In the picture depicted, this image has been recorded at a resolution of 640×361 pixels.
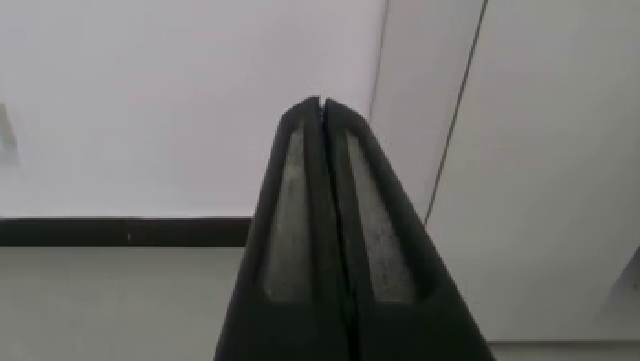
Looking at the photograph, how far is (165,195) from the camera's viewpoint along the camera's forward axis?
99.6 cm

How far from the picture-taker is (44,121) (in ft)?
2.85

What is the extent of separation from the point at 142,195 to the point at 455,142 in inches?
23.58

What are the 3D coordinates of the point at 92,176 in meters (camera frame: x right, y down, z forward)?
(-0.377, -0.006, 0.952)

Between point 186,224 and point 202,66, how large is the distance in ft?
1.04

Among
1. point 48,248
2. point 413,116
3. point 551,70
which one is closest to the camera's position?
point 551,70

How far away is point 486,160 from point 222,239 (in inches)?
23.05

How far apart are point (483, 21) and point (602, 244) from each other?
0.38 metres

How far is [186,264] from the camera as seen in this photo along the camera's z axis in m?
1.05

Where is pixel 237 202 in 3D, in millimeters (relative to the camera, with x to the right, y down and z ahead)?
(-146, 37, 1021)

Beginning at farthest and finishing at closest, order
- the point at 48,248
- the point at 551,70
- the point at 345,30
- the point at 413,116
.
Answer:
1. the point at 48,248
2. the point at 345,30
3. the point at 413,116
4. the point at 551,70

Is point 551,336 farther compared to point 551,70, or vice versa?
point 551,336

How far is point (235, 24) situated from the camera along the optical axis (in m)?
0.79

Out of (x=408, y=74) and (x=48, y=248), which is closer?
(x=408, y=74)

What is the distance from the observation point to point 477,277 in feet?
2.47

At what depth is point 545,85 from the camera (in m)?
0.55

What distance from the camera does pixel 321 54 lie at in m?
0.84

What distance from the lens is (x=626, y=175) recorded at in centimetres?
64.8

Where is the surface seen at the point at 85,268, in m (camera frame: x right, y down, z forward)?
(-0.416, 0.155, 1.023)

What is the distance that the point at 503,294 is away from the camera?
0.79m

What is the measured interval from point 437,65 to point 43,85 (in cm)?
57.0

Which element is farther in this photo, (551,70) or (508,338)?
(508,338)

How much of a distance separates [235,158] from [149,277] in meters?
0.27
